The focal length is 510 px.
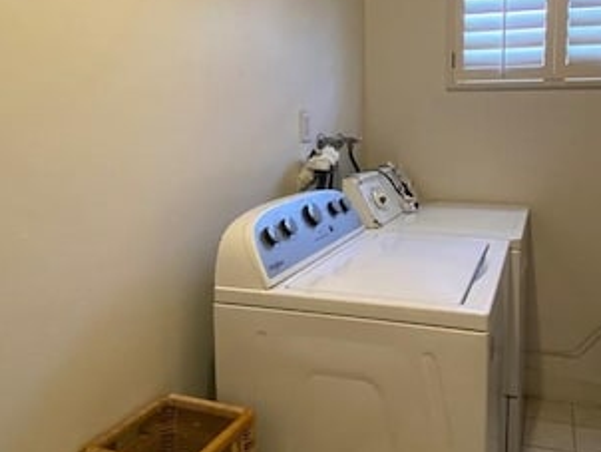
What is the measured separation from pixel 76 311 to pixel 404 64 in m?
1.84

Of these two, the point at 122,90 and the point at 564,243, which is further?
the point at 564,243

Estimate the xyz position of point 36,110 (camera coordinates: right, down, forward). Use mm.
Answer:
(-458, -219, 1042)

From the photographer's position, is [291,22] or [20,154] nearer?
[20,154]

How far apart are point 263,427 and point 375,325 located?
42 centimetres

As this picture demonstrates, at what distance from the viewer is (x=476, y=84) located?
225cm

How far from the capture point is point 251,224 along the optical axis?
53.2 inches

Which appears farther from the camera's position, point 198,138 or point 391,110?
point 391,110

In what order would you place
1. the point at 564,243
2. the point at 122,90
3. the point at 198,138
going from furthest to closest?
the point at 564,243
the point at 198,138
the point at 122,90

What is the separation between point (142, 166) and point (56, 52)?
31 cm

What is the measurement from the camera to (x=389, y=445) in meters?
1.21

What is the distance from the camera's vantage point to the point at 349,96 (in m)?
2.36

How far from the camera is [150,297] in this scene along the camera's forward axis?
4.43 ft

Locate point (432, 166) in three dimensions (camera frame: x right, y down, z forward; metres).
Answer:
(0.67, -0.30, 2.45)

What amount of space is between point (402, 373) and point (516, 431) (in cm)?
102

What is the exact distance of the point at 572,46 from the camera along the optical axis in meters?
2.04

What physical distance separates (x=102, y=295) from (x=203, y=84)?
593 millimetres

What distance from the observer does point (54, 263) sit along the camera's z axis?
43.8 inches

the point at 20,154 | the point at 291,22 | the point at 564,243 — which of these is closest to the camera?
the point at 20,154

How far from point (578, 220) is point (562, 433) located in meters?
0.95

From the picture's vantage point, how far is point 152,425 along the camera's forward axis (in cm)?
136

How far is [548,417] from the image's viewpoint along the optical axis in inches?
90.3

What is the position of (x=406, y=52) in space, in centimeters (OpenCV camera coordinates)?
(54, -86, 241)
